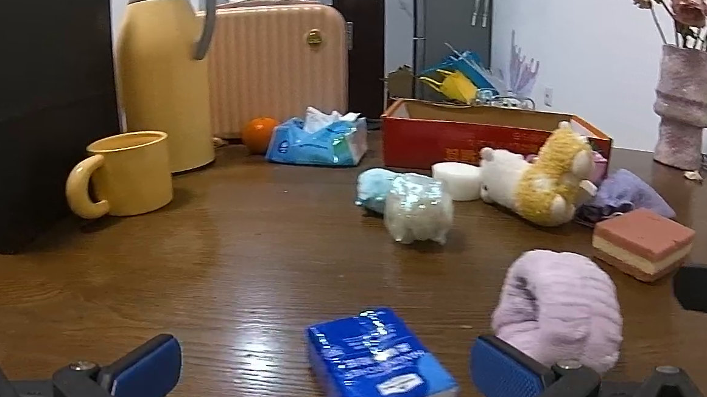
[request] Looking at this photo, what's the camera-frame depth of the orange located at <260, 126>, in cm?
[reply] Maybe 70.2 cm.
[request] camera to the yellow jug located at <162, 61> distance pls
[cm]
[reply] 55.6 cm, roughly.
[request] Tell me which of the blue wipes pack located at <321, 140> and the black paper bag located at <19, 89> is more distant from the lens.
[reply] The blue wipes pack is farther.
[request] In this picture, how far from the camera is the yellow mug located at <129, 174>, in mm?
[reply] I'd estimate 459 mm.
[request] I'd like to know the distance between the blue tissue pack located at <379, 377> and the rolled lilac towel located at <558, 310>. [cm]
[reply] My estimate is 9.9 cm.
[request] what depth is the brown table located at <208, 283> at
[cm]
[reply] Maybe 34.7 cm.
